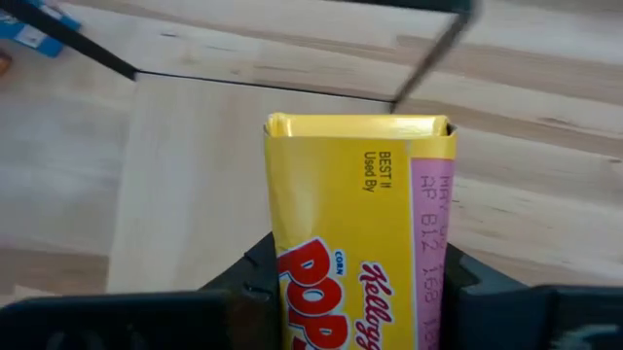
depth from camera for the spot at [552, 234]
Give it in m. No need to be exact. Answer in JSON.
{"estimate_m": 0.28}

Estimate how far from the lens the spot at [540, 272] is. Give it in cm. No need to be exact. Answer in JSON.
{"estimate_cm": 28}

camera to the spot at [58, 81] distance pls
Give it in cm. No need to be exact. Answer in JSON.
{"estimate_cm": 29}

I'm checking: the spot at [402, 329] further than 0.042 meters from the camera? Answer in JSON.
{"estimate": true}

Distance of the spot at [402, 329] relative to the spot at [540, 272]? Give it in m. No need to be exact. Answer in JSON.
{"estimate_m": 0.29}

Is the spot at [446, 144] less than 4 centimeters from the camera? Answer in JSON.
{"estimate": false}

